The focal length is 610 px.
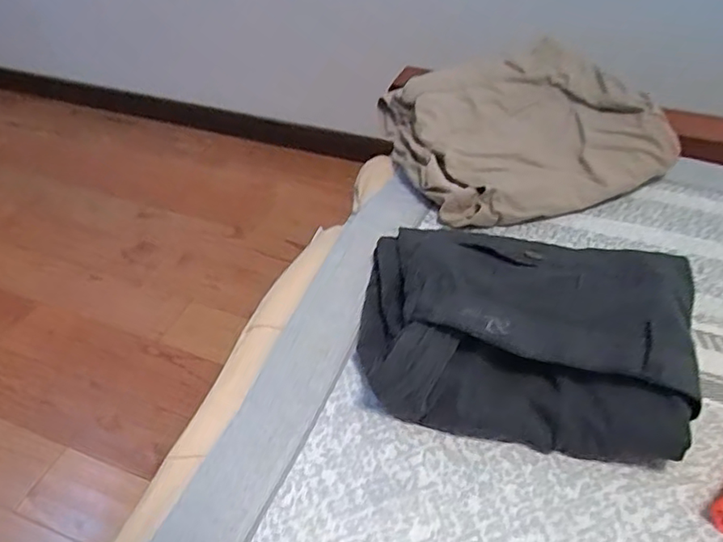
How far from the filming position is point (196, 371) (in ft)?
3.895

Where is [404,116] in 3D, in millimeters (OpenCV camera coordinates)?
(51, -183, 721)

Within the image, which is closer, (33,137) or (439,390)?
(439,390)

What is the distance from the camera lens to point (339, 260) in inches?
22.23

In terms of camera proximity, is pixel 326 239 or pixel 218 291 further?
pixel 218 291

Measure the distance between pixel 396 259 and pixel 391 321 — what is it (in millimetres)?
69

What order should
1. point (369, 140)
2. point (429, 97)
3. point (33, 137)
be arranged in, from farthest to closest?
1. point (33, 137)
2. point (369, 140)
3. point (429, 97)

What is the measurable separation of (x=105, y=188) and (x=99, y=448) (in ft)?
2.730

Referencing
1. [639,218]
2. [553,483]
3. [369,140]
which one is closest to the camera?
[553,483]

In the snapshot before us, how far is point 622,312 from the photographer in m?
0.435

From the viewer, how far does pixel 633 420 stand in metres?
0.393

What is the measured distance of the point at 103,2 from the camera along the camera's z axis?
5.126 ft

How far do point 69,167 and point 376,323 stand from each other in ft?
5.236

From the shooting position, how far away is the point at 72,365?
1.209m

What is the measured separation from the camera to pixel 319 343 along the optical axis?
0.489 meters

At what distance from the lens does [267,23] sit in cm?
129.3

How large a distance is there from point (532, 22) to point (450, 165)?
0.512 feet

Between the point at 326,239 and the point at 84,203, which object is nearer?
the point at 326,239

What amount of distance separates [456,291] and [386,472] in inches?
5.48

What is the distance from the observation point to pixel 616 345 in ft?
1.353

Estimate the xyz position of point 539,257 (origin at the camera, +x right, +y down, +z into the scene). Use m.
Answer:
(0.150, -0.011, 0.510)

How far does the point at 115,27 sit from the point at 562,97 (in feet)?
4.456

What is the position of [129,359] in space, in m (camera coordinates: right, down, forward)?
(-0.459, 0.176, 1.202)
